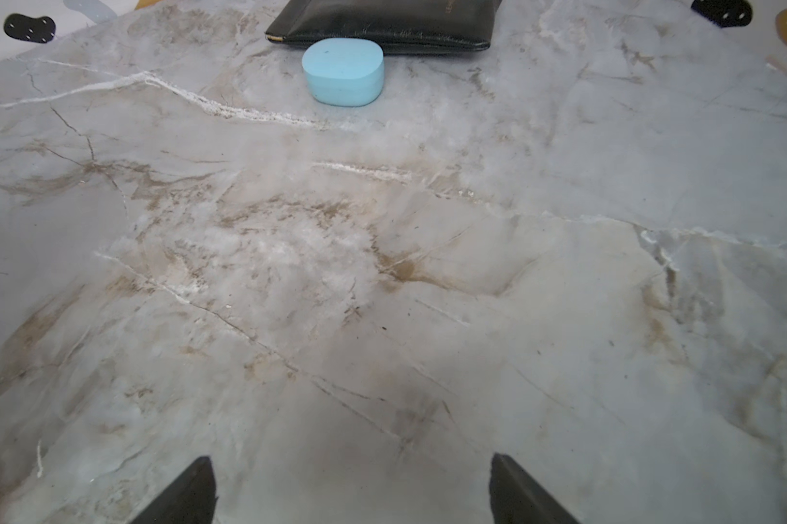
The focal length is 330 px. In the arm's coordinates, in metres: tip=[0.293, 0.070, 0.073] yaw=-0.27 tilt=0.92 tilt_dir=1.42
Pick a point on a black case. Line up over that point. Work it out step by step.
Black case: at (414, 27)
Going straight down, the gripper lands at: (375, 468)
Gap right in the picture ≈ 0.035 m
Gap up in the picture ≈ 0.260 m
Picture right, in the arm's axes = (cos(yaw), sin(yaw)) = (cos(-0.27), sin(-0.27)) = (0.964, -0.267)
Picture up, in the arm's axes = (-sin(yaw), cos(yaw)) = (0.267, 0.964)
Move = gap right × picture right + gap up × picture up = 0.035 × (0.964, -0.267) + 0.260 × (0.267, 0.964) = (0.103, 0.241) m
New position = tip + move = (0.293, 0.070) + (0.103, 0.241) = (0.396, 0.311) m
Distance to move = √(0.103² + 0.241²) = 0.262 m
Already lined up (within 0.02 m)? 0.262 ≥ 0.02, so no
